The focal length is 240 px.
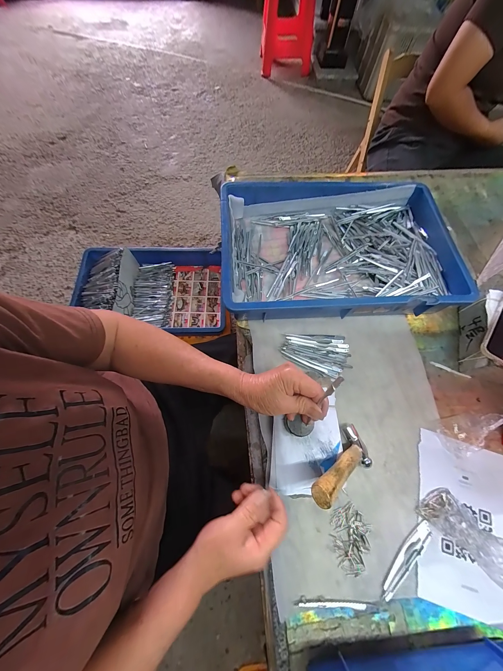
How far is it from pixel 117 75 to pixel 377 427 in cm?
196.3

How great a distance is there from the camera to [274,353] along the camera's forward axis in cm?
41.7

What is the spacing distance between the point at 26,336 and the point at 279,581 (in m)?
0.40

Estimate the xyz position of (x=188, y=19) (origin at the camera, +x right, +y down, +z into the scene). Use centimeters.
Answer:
(-32.6, -163.9, 122.6)

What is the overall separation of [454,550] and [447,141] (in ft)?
3.31

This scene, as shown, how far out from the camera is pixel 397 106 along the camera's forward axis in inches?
29.27

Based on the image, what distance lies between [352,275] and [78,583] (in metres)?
0.55

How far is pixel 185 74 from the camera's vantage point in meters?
1.33

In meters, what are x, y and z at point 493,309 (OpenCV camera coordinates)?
(0.403, -0.043, 0.394)

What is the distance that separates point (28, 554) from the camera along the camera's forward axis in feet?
0.54

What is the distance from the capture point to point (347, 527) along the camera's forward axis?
33.1 cm

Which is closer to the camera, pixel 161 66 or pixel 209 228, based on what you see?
pixel 209 228

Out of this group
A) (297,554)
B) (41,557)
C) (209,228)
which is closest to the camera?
(41,557)

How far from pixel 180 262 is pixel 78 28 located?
1.75m

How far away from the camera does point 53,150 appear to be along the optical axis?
3.819ft

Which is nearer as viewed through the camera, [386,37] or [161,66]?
[386,37]

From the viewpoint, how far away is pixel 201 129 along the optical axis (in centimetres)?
133.7

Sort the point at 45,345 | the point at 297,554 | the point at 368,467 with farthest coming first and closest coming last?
the point at 368,467 > the point at 297,554 > the point at 45,345

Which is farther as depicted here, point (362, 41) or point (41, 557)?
point (362, 41)

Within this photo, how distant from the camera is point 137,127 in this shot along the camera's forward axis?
4.139 ft

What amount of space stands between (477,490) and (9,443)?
55.8cm

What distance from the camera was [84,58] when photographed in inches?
48.45

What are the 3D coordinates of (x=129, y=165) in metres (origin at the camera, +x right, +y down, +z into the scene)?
(-0.630, -0.875, 1.220)
